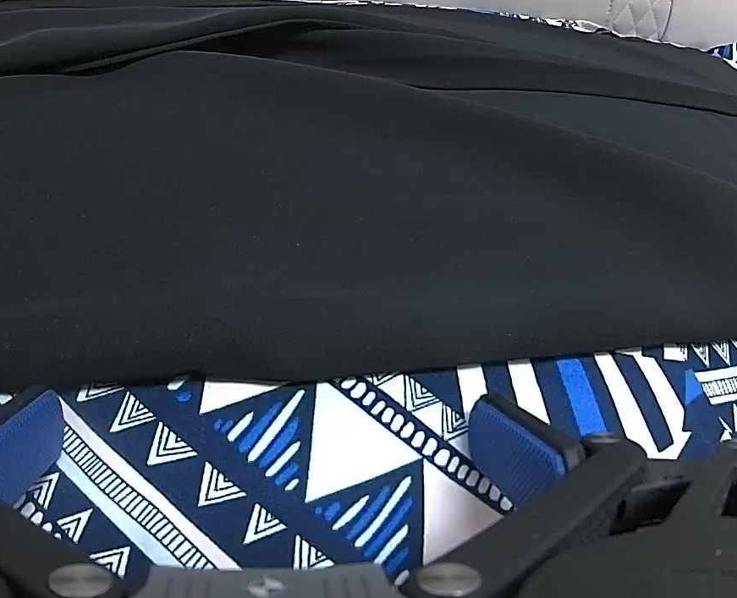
I want to know how far point 46,407 is from the camera. (in metres) Number only. -> 0.11
How far is point 408,135 from me, looking through this camera, in metres? Number only. -> 0.21
What distance separates point 385,107 from the camera, in metres? Number only. -> 0.22
Which is farther out, point 608,168 or point 402,510? -> point 608,168
What's the range from the camera to point 431,114, in metres? Number only. -> 0.22
Range to point 299,161, in metres? Number only. -> 0.20
